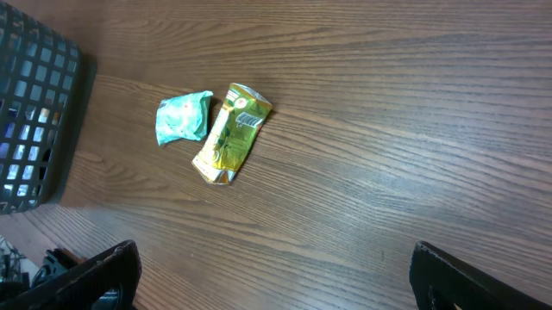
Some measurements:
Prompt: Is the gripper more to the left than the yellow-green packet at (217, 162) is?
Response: No

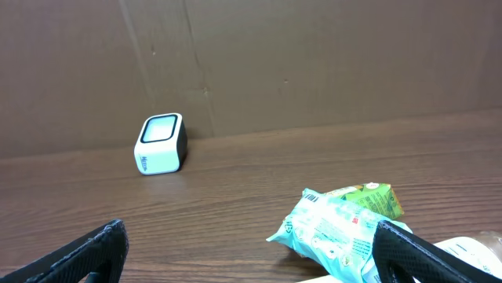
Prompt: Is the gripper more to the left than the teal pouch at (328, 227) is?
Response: Yes

